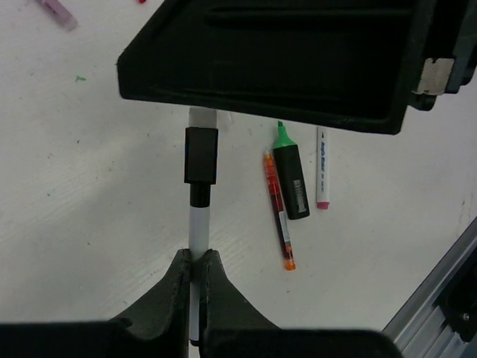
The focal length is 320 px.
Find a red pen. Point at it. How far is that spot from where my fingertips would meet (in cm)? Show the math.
Where the fingertips would meet: at (204, 253), depth ≈ 14.8 cm
Red pen: at (274, 189), depth ≈ 31.6 cm
Ahead = object depth - fingertip depth = 31.6 - 14.8 = 16.8 cm
Right of the fingertips ≈ 6.0 cm
Down from the fingertips ≈ -3.6 cm
Total distance = √(ahead² + right² + down²) = √(16.8² + 6.0² + (-3.6)²) = 18.2 cm
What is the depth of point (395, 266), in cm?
38.5
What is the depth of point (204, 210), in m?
0.137
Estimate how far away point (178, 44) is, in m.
0.089
